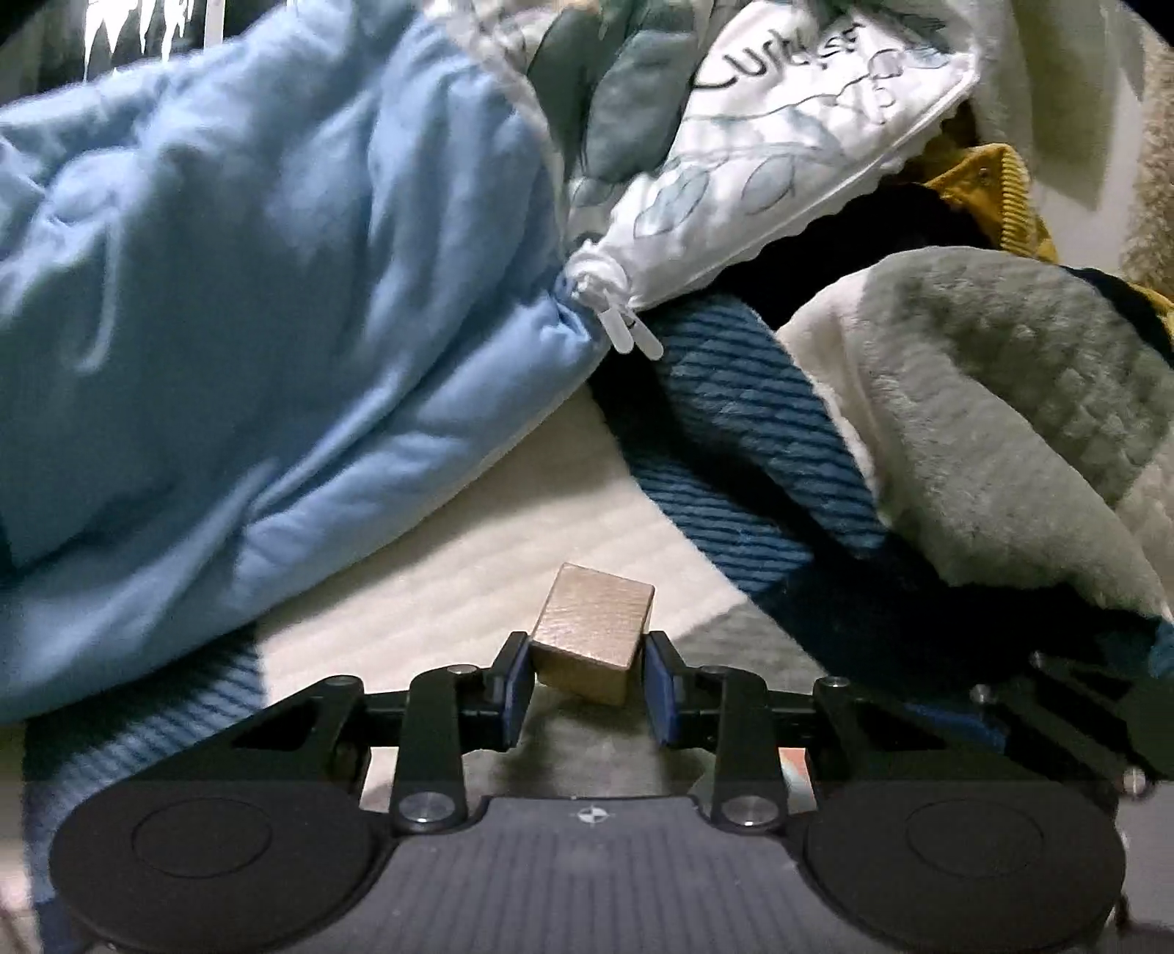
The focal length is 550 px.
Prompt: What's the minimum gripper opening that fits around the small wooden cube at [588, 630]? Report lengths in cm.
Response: 3 cm.

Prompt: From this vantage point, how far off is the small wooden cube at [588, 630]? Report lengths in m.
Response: 0.14 m.

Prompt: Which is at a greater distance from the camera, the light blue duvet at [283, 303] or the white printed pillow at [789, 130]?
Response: The white printed pillow.

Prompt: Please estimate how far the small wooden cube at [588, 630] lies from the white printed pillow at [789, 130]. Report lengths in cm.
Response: 23 cm.

